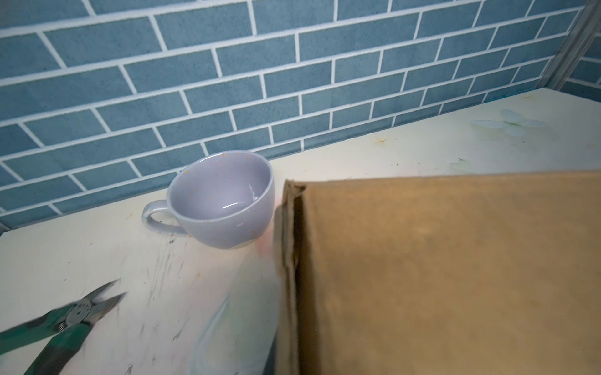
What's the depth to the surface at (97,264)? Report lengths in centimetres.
around 27.7 centimetres
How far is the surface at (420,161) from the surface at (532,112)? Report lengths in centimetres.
around 29.9 centimetres
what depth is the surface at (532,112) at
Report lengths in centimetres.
around 42.8 centimetres
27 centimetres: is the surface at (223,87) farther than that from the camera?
yes
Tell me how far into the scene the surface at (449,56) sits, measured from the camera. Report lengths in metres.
around 0.420 metres
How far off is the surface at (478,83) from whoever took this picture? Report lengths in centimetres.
around 48.3 centimetres
